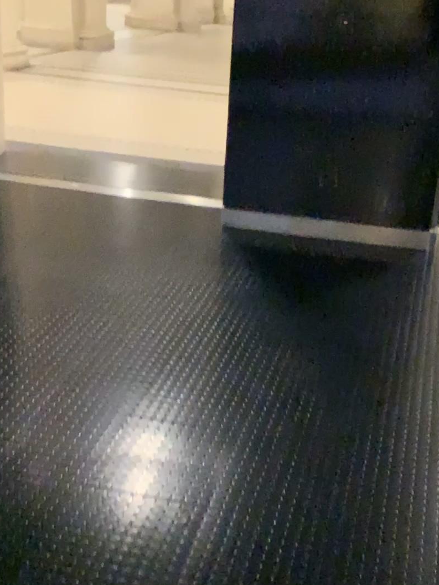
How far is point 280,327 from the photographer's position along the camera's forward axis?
3371 mm

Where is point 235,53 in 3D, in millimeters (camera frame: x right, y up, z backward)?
(73, 1101, -4113)

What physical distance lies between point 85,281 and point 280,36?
1.44m

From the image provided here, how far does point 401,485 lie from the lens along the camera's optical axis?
8.08 feet

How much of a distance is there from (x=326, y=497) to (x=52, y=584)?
77cm

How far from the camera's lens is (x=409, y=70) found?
4.01 m

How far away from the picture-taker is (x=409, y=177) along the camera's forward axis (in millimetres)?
4240

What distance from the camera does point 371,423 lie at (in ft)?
9.06

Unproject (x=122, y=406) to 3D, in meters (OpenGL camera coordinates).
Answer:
(-0.30, -0.36, -2.78)

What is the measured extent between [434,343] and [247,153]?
4.93ft

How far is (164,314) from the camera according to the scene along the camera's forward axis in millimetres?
3422

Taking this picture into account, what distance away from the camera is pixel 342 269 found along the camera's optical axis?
3968 mm

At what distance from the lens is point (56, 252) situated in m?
3.98

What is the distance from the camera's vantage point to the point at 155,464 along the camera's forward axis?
251 centimetres

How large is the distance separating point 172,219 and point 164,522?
2385 mm

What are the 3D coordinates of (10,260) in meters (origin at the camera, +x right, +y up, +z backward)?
(-0.90, 0.14, -3.87)
